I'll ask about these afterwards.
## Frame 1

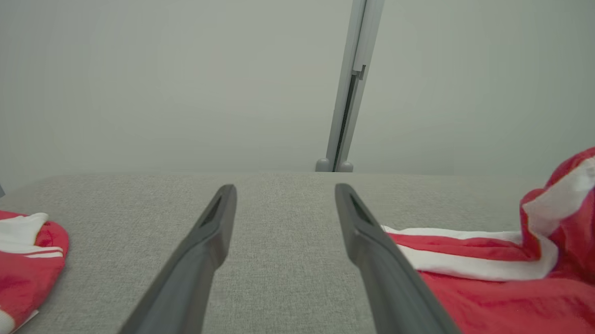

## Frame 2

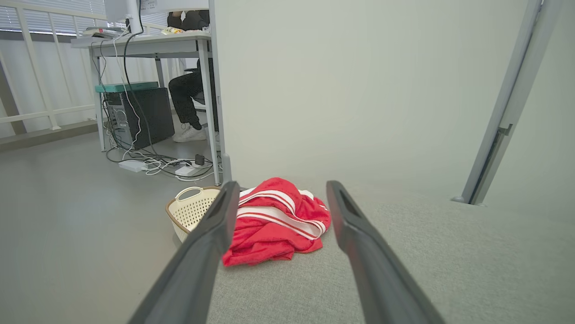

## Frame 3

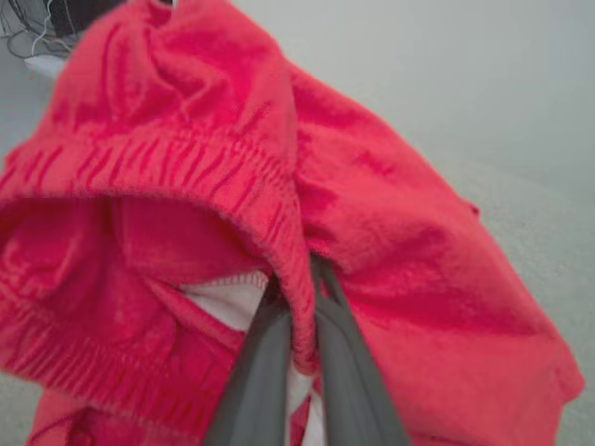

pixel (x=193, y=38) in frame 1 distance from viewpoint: 56.0 cm
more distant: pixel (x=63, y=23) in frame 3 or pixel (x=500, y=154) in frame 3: pixel (x=63, y=23) in frame 3
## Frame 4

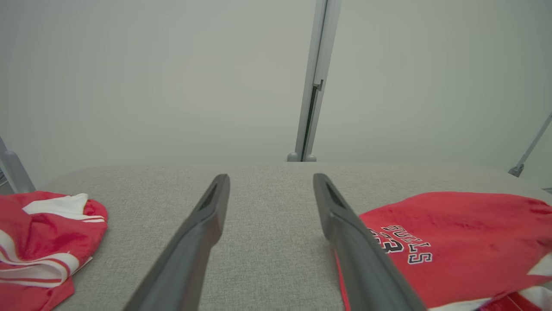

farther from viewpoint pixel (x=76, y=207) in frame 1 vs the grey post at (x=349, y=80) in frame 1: the grey post at (x=349, y=80) in frame 1
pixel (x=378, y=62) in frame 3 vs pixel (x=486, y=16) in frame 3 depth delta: 12.2 cm
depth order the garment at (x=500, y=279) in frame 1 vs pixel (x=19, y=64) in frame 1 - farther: pixel (x=19, y=64) in frame 1
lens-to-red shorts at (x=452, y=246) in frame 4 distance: 21.4 cm
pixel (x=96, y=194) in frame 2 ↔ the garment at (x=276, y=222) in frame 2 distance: 139.4 cm
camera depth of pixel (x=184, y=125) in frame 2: 222.5 cm
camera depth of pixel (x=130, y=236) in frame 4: 25.0 cm
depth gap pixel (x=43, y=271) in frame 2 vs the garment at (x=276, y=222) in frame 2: 39.9 cm
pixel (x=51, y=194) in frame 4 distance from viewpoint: 28.7 cm
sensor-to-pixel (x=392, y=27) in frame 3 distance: 53.8 cm
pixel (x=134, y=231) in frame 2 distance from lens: 95.2 cm
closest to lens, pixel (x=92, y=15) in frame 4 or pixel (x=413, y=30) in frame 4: pixel (x=92, y=15) in frame 4
